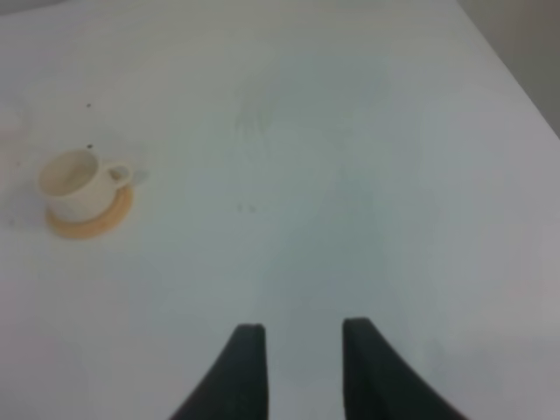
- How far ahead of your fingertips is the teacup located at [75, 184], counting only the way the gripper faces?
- Around 35.2 cm forward.
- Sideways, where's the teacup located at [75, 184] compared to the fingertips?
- Should be 17.4 cm left.
